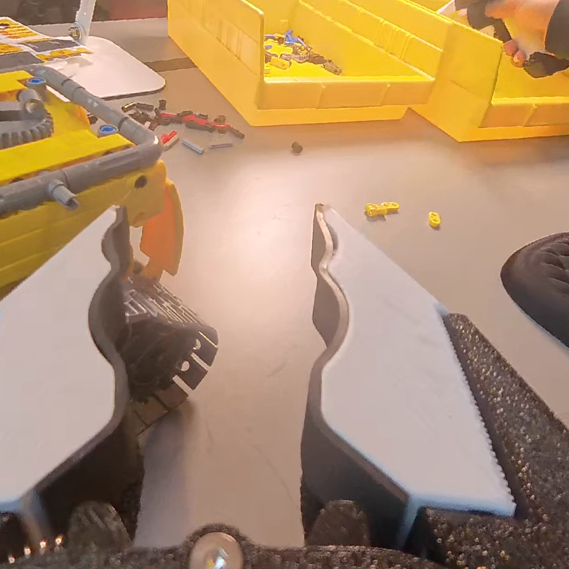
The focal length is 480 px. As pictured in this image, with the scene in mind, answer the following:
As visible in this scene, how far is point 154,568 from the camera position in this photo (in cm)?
5.2

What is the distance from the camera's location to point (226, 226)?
0.329 metres

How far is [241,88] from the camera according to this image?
1.458 ft

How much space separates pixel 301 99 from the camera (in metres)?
0.437

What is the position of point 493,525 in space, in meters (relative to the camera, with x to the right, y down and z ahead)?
(0.025, 0.030, 0.066)

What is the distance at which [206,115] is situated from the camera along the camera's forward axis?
43.9 cm

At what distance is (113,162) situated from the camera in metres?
0.150

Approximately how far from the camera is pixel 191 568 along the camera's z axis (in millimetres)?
53

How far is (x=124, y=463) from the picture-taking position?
73 millimetres

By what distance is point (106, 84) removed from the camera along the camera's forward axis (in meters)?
0.446
